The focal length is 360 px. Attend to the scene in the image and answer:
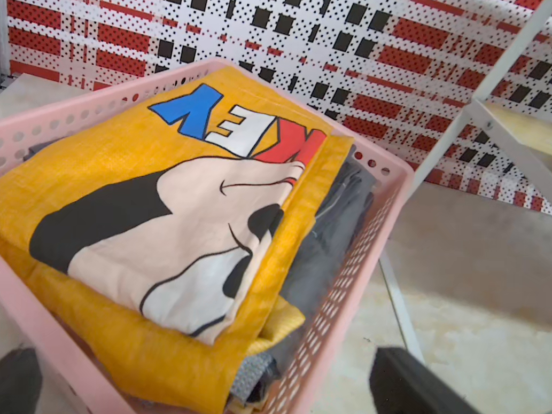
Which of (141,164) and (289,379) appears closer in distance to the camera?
(289,379)

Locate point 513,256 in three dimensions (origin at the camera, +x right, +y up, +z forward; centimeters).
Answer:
(27.9, -5.1, 51.5)

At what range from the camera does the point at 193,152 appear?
0.279 metres

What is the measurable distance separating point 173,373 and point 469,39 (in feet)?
1.652

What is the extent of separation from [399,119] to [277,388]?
0.427 meters

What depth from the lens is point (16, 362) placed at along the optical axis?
8.3 cm

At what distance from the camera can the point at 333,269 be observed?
0.284m

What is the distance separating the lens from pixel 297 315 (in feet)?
0.686

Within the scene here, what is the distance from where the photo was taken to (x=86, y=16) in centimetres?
40.1

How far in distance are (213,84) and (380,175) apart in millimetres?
192

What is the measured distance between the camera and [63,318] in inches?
7.43

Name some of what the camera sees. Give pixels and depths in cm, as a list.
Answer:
- pink basket [41, 118]: 24.2 cm
- yellow shirt [130, 179]: 24.6 cm

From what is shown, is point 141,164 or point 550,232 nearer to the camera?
point 141,164

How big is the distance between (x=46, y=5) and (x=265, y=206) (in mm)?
391

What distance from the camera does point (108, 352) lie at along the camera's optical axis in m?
0.178

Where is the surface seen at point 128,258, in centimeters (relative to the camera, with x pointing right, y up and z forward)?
(-8.4, -2.7, 19.7)

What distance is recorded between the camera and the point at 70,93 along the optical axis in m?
0.413

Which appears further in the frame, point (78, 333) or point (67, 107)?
point (67, 107)
